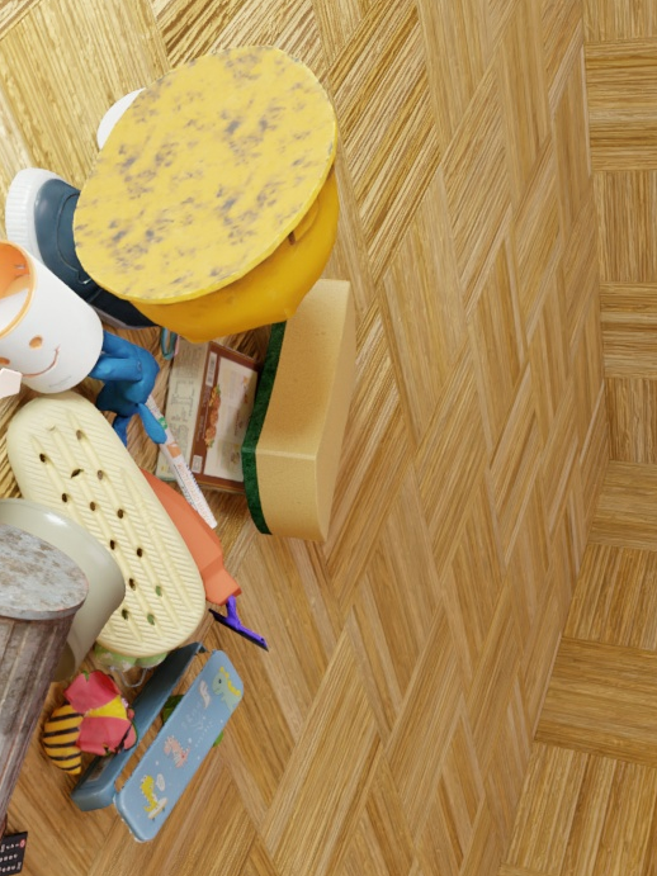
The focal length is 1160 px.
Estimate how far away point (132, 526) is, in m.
0.951
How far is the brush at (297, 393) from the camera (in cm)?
127.0
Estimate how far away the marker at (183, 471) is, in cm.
110.7
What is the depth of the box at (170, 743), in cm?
111.2
